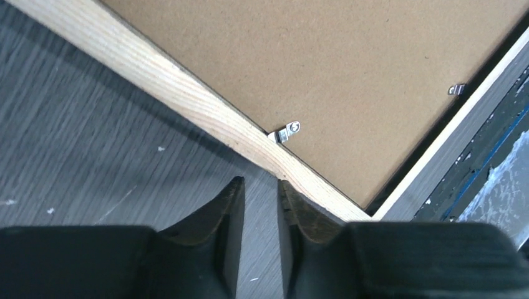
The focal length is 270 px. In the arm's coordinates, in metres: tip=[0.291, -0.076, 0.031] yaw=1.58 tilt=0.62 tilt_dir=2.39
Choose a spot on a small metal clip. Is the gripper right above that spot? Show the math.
Small metal clip: pixel (280, 135)
Where the gripper would land: (246, 168)
Error right in the image ~ 0.015 m
Error up in the image ~ 0.024 m
Image right, in the arm's axes = (cos(yaw), sin(yaw)) = (cos(1.58), sin(1.58)) = (-0.009, 1.000)
Image up, in the arm's axes = (-sin(yaw), cos(yaw)) = (-1.000, -0.009)
Move = error right * image right + error up * image up = 0.015 * (-0.009, 1.000) + 0.024 * (-1.000, -0.009) = (-0.024, 0.015) m
Goal = tip + move = (0.291, -0.076) + (-0.024, 0.015) = (0.267, -0.061) m
Length of the move = sqrt((-0.024)**2 + 0.015**2) = 0.028 m
Lined up (within 0.02 m)? 0.028 >= 0.02, so no
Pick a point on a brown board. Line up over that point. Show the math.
Brown board: pixel (347, 66)
Where the gripper would land: (246, 168)
Error right in the image ~ 0.060 m
Error up in the image ~ 0.058 m
Image right, in the arm's axes = (cos(yaw), sin(yaw)) = (cos(1.58), sin(1.58)) = (-0.009, 1.000)
Image up, in the arm's axes = (-sin(yaw), cos(yaw)) = (-1.000, -0.009)
Move = error right * image right + error up * image up = 0.060 * (-0.009, 1.000) + 0.058 * (-1.000, -0.009) = (-0.059, 0.059) m
Goal = tip + move = (0.291, -0.076) + (-0.059, 0.059) = (0.232, -0.017) m
Length of the move = sqrt((-0.059)**2 + 0.059**2) = 0.083 m
Lined up to begin with (within 0.02 m)? 0.083 >= 0.02, so no
